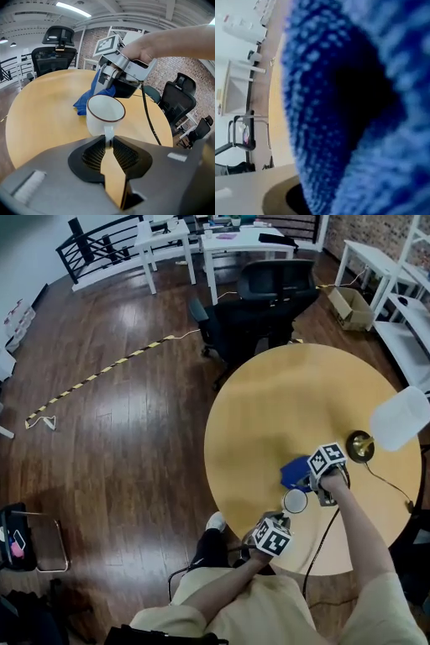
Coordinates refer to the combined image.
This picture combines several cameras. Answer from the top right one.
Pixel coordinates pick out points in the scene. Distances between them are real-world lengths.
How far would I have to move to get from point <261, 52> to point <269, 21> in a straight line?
I get 91.9 cm.
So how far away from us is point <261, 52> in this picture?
It's 291.0 cm away.
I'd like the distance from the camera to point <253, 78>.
Somewhere near 303.8 cm.
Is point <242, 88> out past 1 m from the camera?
yep
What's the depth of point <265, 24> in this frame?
That's 301.0 cm.
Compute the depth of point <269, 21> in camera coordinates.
The camera is 293.5 cm from point <269, 21>.
